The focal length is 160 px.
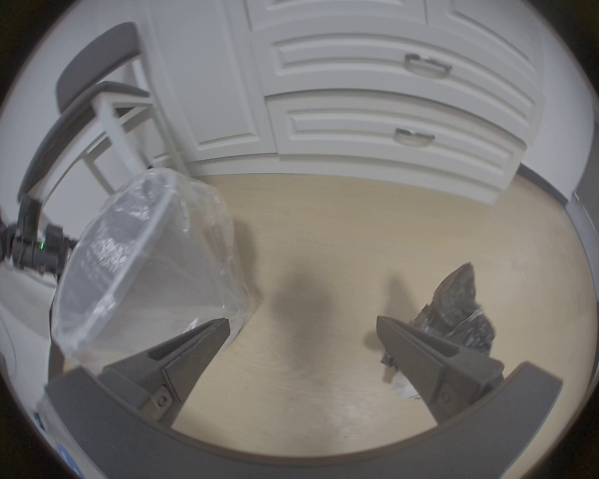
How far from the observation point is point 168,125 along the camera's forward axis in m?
0.451

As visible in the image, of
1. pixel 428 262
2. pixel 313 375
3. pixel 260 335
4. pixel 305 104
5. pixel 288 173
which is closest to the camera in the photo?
pixel 313 375

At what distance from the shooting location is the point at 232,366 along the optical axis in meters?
0.222

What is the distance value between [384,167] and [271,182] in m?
0.370

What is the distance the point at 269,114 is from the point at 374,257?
0.467m

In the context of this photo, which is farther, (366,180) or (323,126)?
(366,180)

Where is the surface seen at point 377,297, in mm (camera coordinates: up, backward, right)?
(-106, -268, 141)

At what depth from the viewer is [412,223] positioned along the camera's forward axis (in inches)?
14.11

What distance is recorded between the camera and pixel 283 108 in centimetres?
36.3

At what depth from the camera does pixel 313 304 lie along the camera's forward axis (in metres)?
0.279

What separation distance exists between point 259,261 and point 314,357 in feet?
0.721

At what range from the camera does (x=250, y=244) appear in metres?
0.382

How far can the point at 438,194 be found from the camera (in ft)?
1.352

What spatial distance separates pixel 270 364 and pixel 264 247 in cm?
24.2

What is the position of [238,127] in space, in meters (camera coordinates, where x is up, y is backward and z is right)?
(0.363, -0.438, -0.200)

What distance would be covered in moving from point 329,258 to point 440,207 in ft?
1.238

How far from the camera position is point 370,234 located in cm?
35.4

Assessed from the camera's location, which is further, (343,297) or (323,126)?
(323,126)

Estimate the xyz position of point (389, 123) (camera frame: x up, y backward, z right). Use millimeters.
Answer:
(296, -322, 227)

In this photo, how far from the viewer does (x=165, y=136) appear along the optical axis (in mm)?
419

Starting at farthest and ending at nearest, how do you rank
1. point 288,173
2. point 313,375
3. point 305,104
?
point 288,173
point 305,104
point 313,375

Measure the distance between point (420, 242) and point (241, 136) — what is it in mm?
607
